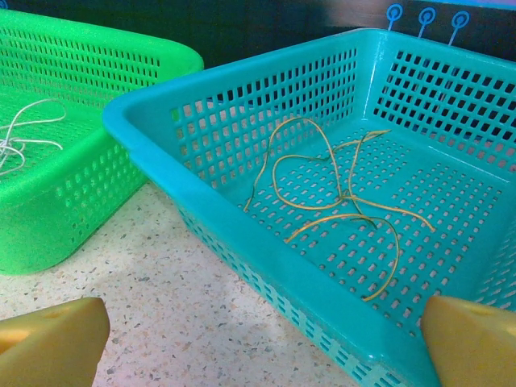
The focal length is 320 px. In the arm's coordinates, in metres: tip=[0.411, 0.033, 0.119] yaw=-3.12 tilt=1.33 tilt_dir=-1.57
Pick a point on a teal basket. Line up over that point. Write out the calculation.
Teal basket: at (201, 185)
Where the gripper would land: below the picture
Gap right in the picture: about -0.027 m
Gap up in the picture: about 0.062 m
Picture right, in the arm's axes = (cos(yaw), sin(yaw)) = (cos(-3.12), sin(-3.12)) = (-1.000, -0.022)
Picture up, in the arm's axes = (-sin(yaw), cos(yaw)) = (0.022, -1.000)
Move = gap right * picture right + gap up * picture up = -0.027 * (-1.000, -0.022) + 0.062 * (0.022, -1.000) = (0.028, -0.061) m
Goal = tip + move = (0.411, 0.033) + (0.028, -0.061) = (0.439, -0.028) m
Length of the move = sqrt(0.028^2 + (-0.061)^2) = 0.067 m
Lined up already (within 0.02 m)? 0.067 >= 0.02, so no
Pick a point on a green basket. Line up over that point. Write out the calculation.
Green basket: at (81, 185)
Where the gripper would land: below the picture
Gap right in the picture: about -0.108 m
Gap up in the picture: about 0.102 m
Picture right, in the arm's axes = (cos(yaw), sin(yaw)) = (cos(-3.12), sin(-3.12)) = (-1.000, -0.022)
Picture up, in the arm's axes = (-sin(yaw), cos(yaw)) = (0.022, -1.000)
Move = gap right * picture right + gap up * picture up = -0.108 * (-1.000, -0.022) + 0.102 * (0.022, -1.000) = (0.110, -0.100) m
Goal = tip + move = (0.411, 0.033) + (0.110, -0.100) = (0.521, -0.067) m
Length of the move = sqrt(0.110^2 + (-0.100)^2) = 0.149 m
Lined up already (within 0.02 m)? 0.149 >= 0.02, so no
